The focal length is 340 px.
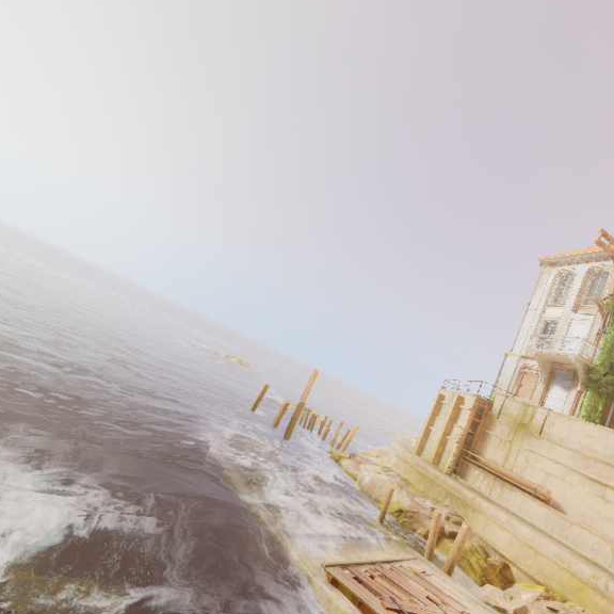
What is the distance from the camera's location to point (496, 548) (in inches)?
599

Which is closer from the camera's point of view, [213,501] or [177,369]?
[213,501]

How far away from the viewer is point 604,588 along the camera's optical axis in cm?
1226

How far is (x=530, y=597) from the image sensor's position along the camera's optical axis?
13.0 metres

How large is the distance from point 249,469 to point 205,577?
6796mm

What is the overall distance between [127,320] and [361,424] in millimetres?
44621

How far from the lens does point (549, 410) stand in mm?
18093

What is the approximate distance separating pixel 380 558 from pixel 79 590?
9.66 m

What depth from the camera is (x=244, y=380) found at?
49.8 m

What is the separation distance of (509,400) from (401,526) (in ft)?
31.5

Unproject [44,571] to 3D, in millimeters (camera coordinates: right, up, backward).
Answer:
(-5283, -5344, -6781)

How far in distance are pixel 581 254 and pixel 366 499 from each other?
23.1m

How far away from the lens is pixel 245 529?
11.4 m

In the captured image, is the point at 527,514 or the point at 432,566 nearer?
the point at 432,566

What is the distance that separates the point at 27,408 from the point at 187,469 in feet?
22.0

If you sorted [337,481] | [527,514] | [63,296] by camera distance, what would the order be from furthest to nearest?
[63,296], [337,481], [527,514]

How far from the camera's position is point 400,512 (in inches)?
685

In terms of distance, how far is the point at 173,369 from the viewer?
3384 centimetres

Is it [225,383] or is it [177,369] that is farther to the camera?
[225,383]

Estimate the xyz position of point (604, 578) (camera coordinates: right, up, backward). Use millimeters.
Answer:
(11009, -10052, -12384)

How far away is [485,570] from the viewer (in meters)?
14.2

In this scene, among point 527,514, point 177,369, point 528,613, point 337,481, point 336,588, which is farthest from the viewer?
point 177,369

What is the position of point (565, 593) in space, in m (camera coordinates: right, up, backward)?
(9.97, -11.06, -12.92)
